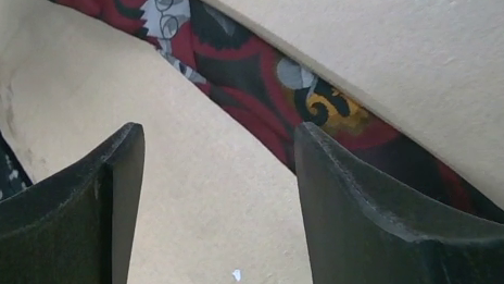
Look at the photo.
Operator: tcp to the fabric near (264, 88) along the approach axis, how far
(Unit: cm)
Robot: 5.0
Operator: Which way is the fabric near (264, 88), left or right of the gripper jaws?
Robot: right
